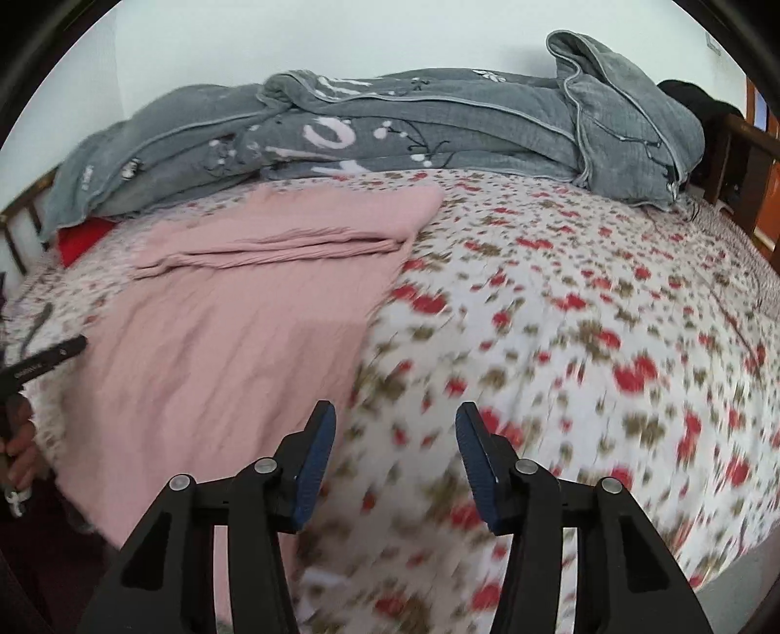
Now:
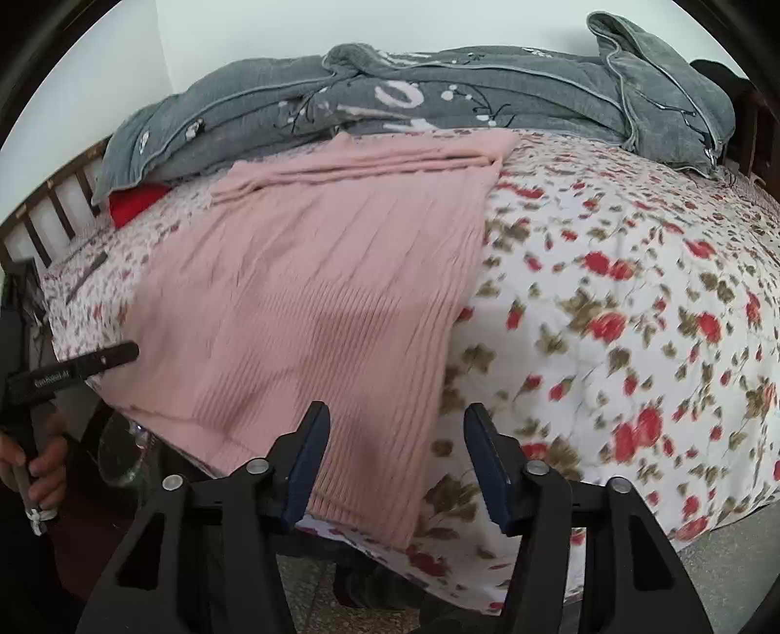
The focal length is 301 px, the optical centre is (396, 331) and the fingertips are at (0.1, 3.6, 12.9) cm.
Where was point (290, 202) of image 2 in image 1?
[196, 293]
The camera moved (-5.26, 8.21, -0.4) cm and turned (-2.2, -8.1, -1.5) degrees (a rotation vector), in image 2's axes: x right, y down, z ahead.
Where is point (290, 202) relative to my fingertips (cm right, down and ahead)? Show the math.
In image 1: (196, 293)
Lens distortion: too large to triangulate
Depth by eye ~ 25.8 cm
Right of the camera ~ -10.2 cm
Down from the camera ~ -12.5 cm
Offset = (right, down, depth) - fingertips = (-10.2, -12.5, 25.8) - (0.1, 3.6, 12.9) = (-10.3, -16.1, 12.9) cm
Would the fingertips close on that exact spot? no
